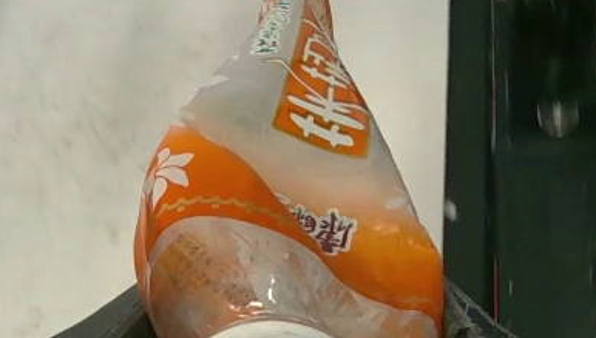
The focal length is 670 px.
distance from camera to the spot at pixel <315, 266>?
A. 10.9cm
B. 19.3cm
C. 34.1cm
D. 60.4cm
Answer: A.
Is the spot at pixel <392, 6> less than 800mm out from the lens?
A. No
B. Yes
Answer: B.
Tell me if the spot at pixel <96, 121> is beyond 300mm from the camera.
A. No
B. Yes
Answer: B.
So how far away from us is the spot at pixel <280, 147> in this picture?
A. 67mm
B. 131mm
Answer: B.
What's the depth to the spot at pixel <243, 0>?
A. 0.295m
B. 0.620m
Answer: B.
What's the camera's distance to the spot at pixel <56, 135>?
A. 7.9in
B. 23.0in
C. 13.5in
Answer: B.
